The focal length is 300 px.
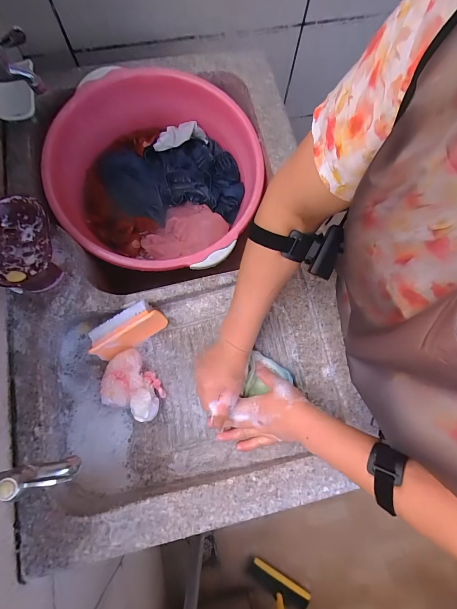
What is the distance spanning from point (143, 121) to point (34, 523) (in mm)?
827

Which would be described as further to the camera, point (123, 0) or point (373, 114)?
point (123, 0)

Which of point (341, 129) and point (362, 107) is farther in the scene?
point (341, 129)

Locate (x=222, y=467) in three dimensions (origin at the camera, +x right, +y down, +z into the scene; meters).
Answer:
(-0.010, 0.267, 0.493)

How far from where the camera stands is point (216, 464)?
0.497 m

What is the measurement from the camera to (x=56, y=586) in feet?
1.580

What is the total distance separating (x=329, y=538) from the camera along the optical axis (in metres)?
1.239

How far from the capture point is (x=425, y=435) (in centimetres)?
25.2

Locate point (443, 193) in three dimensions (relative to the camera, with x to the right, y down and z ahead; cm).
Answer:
(13.7, -7.1, 19.1)

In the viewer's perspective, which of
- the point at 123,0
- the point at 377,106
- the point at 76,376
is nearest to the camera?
the point at 377,106

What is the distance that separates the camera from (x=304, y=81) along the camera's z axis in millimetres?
1030

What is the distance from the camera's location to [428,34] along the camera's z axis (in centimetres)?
17.5

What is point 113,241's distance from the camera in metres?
0.655

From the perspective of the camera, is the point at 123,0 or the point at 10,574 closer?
the point at 10,574

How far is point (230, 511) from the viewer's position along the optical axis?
432 mm

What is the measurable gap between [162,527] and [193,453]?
11.2 cm

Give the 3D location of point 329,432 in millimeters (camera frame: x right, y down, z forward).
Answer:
(131, 166, 388)

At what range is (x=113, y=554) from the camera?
0.415 metres

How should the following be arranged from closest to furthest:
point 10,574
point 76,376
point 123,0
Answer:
point 10,574 → point 76,376 → point 123,0

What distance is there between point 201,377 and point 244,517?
0.208 m

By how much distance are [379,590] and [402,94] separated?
162.0 cm

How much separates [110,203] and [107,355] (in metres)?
0.349

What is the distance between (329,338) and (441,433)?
267 mm
